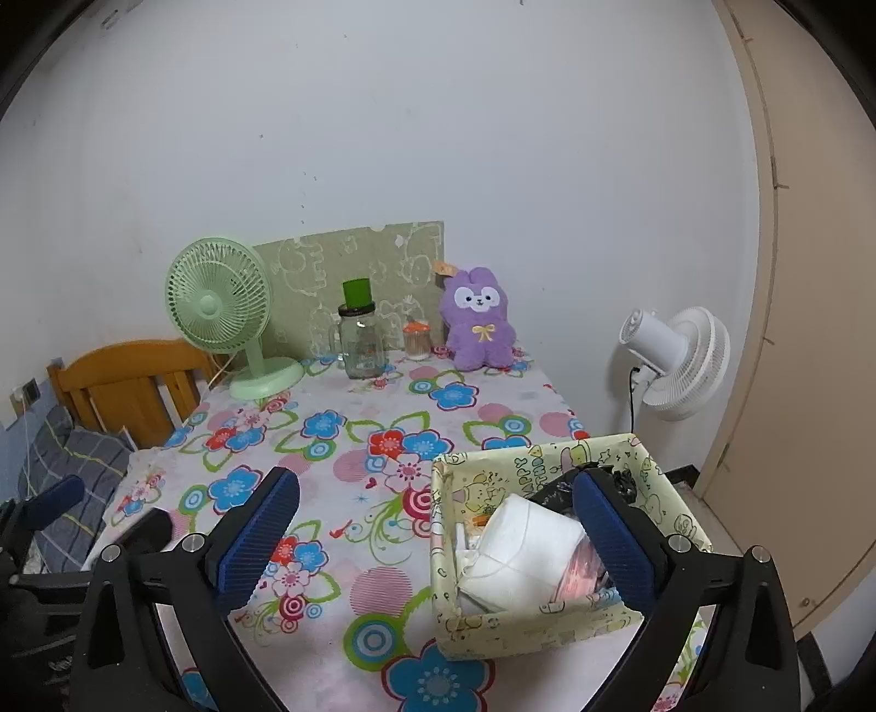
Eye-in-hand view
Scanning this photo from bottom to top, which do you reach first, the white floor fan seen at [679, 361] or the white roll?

the white roll

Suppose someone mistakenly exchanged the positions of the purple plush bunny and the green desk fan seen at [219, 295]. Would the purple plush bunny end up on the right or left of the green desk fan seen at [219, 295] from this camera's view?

left

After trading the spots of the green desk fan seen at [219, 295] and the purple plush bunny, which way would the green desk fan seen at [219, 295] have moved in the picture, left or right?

right

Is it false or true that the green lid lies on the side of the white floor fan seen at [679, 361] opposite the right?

true

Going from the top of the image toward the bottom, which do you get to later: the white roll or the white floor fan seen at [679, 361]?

the white roll

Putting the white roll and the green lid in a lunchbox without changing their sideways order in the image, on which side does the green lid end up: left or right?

left

